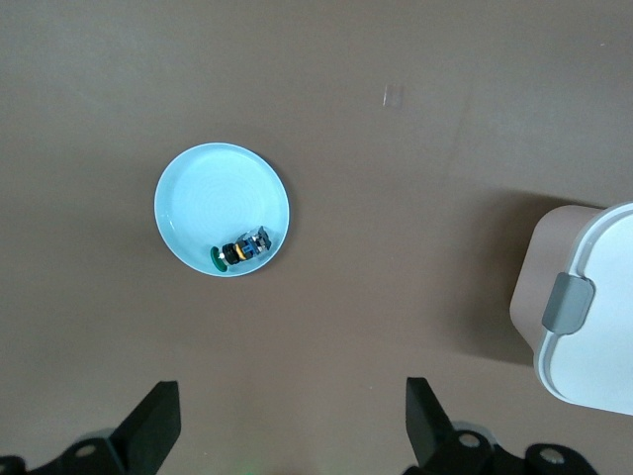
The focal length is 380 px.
### How wide must the gripper open to fit around the blue plate at column 219, row 192 (cm)?
~18.5 cm.

### What's the z-distance of the blue plate at column 219, row 192 from the camera (cm)?
~53.0 cm.

